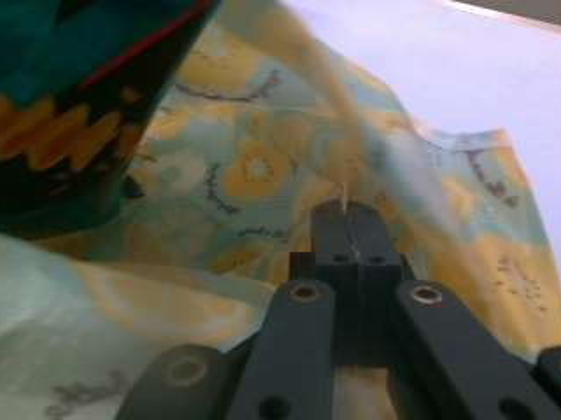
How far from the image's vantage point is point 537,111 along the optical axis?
0.822 ft

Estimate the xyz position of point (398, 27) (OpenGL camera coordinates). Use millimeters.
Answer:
(116, 179, -362)

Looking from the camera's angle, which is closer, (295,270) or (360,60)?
(295,270)

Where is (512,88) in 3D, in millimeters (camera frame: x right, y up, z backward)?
(174, 91, -272)

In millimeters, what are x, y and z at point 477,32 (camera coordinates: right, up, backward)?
(182, 164, -337)

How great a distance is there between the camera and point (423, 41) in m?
0.338

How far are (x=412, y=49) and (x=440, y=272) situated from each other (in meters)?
0.273

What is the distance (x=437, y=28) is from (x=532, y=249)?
10.61 inches

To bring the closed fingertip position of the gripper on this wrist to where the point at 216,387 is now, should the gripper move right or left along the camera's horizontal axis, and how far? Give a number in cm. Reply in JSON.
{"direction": "left", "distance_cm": 2.6}

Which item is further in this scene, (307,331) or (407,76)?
(407,76)

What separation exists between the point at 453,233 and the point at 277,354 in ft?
0.279

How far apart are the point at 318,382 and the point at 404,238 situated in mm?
85

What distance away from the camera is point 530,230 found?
169mm

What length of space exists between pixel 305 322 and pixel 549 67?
330mm

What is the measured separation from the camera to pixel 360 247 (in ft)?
0.286

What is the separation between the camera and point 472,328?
6.0cm

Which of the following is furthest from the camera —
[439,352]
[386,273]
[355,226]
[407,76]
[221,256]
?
[407,76]

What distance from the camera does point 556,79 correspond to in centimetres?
27.1

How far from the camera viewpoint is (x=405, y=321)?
2.59 inches

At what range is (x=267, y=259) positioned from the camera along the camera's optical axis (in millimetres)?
169

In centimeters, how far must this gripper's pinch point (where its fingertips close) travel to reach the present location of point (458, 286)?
4.2

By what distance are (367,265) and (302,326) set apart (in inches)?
0.96

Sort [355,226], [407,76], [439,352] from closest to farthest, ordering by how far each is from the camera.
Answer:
1. [439,352]
2. [355,226]
3. [407,76]

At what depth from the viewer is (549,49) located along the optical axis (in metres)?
0.299

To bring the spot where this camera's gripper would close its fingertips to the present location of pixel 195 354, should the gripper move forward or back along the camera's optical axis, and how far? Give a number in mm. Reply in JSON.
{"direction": "back", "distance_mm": 51}

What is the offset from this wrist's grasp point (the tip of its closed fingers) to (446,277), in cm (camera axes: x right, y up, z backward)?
(3.6, -1.5, -0.7)

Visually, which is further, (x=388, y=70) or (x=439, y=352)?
(x=388, y=70)
